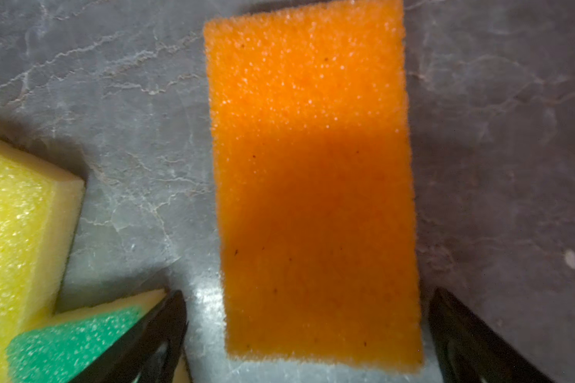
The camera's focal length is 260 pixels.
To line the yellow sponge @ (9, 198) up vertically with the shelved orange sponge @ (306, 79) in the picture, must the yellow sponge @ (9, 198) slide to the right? yes
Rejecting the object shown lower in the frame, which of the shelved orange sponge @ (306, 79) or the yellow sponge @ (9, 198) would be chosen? the shelved orange sponge
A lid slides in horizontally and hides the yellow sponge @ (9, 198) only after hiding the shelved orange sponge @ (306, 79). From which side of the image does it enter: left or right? right
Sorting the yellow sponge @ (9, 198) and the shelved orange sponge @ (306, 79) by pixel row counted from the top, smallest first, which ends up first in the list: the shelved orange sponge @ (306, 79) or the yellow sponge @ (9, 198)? the shelved orange sponge
